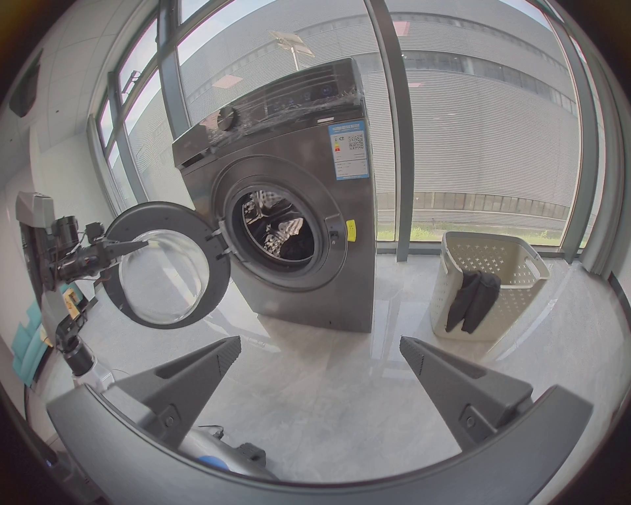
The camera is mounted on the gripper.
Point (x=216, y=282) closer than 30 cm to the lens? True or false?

false

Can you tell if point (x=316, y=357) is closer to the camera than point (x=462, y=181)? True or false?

true

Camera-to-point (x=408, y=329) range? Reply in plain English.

Along the camera's viewing axis, point (x=408, y=329) is 62.4 cm out.

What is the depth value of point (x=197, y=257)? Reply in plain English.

Relative to the camera, point (x=197, y=257) sits at a depth of 48.3 cm.

